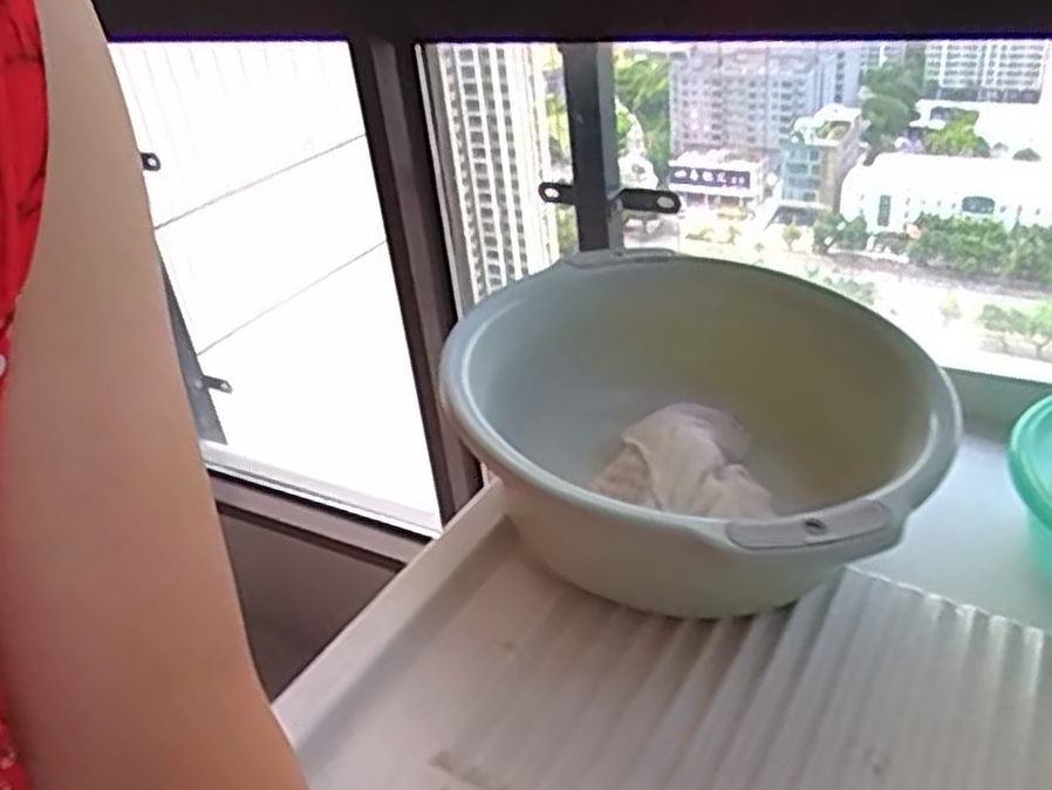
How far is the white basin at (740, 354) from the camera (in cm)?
61.5
